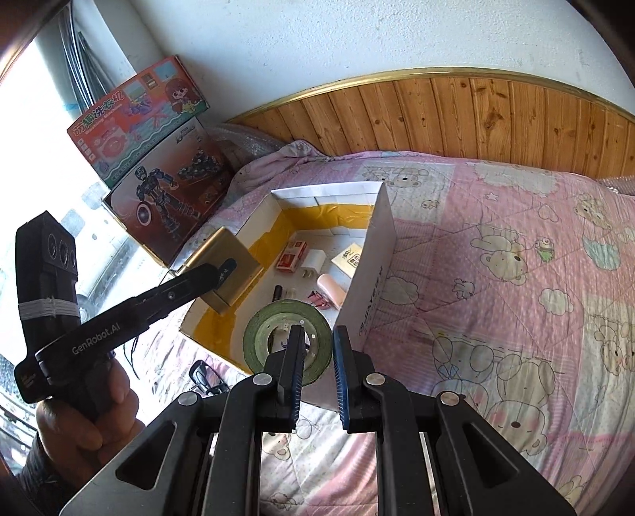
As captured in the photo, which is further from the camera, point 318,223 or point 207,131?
point 207,131

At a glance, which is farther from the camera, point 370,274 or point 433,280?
point 433,280

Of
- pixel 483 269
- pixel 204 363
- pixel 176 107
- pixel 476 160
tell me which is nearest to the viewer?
pixel 483 269

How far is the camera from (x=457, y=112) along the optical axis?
1.346 feet

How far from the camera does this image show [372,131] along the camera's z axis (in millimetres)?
577

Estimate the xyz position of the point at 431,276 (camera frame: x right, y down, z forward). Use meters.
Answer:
(0.176, 0.013, 0.346)

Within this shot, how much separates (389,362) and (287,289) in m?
0.224

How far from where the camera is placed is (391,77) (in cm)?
41.8

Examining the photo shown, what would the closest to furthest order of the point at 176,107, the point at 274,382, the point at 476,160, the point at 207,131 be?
the point at 274,382
the point at 476,160
the point at 176,107
the point at 207,131

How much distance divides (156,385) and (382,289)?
0.520 m

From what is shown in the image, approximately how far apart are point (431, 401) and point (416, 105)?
0.612m

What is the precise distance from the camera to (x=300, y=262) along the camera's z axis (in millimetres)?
468

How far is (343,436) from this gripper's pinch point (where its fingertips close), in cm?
21.5

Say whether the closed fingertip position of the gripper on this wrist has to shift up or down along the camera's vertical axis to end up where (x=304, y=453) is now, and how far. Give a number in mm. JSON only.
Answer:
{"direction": "down", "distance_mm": 205}

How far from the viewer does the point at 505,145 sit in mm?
396

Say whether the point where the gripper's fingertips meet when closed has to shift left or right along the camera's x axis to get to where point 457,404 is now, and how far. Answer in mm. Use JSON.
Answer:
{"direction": "right", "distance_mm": 44}

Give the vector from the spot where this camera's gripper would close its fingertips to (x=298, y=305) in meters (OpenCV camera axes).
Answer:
(-0.011, -0.017, 0.000)

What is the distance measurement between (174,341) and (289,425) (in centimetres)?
53.5

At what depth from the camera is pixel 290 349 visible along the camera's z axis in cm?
9.8

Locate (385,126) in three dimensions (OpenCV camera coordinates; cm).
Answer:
(17.9, -37.1, 54.3)

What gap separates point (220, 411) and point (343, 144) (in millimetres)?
731

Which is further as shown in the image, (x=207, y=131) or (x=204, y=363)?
(x=207, y=131)

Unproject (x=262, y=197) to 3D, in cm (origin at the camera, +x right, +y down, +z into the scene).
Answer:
(-16.7, -21.8, 71.6)

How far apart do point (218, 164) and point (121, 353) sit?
74.7 centimetres

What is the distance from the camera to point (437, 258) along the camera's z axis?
360 mm

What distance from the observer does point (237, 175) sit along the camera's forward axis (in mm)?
782

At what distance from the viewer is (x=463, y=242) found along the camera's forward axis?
356mm
